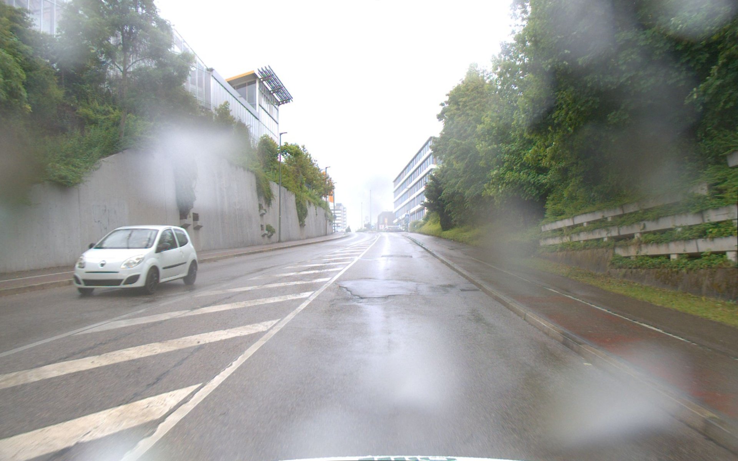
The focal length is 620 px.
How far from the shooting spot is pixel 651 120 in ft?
49.1

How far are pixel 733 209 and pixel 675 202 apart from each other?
106 inches

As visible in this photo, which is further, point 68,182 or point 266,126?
point 266,126

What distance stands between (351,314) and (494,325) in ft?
8.16

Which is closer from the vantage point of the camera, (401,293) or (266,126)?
(401,293)

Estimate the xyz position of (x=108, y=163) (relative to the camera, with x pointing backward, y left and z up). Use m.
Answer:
(-23.32, 10.03, 2.26)

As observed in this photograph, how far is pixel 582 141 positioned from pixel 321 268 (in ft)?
31.7

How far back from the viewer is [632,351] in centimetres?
703

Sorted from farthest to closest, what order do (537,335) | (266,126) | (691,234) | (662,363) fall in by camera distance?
(266,126) → (691,234) → (537,335) → (662,363)

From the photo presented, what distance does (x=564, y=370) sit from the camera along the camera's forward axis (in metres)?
6.74

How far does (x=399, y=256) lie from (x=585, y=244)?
10.2m

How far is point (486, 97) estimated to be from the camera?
1677 inches

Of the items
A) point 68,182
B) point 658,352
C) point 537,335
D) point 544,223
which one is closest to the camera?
point 658,352

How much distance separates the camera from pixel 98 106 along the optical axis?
1133 inches

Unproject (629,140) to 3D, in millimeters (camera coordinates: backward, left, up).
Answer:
(-17576, -7207, 2345)

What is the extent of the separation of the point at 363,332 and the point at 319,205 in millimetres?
65116

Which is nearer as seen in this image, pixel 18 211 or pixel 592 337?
pixel 592 337

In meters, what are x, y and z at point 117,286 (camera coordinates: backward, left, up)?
(-13.32, 5.52, -1.22)

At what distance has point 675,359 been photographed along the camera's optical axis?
655cm

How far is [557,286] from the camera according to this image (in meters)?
14.3

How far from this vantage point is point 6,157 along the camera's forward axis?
19.6 meters

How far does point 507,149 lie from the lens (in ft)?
104

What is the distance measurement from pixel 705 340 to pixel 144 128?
87.3 ft
